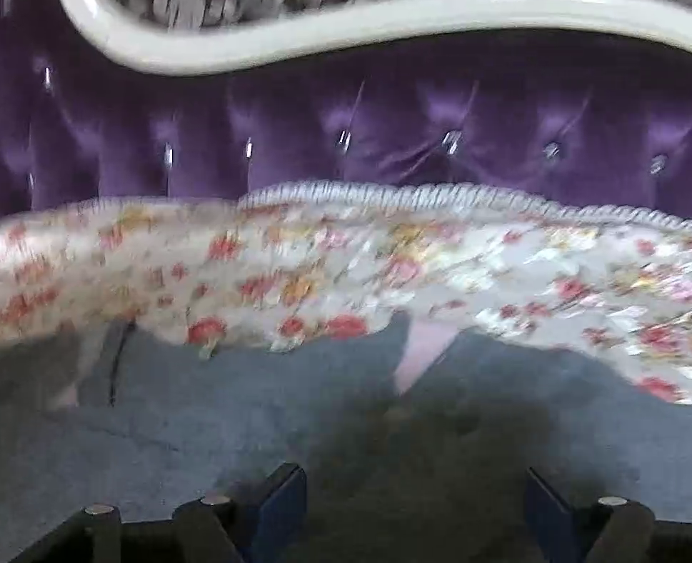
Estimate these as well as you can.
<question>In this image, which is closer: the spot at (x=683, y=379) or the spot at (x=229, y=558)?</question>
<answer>the spot at (x=229, y=558)</answer>
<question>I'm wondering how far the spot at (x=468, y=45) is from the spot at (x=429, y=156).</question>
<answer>approximately 0.102 meters</answer>
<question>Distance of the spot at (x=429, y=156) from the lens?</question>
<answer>approximately 0.435 meters</answer>
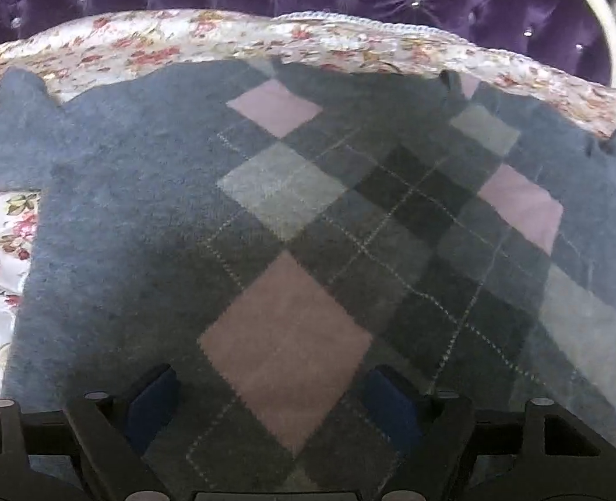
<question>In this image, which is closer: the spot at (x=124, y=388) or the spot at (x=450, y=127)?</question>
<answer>the spot at (x=124, y=388)</answer>
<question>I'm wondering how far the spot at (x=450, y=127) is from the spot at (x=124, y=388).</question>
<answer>approximately 0.267 meters</answer>
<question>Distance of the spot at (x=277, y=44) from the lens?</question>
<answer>approximately 0.414 meters</answer>
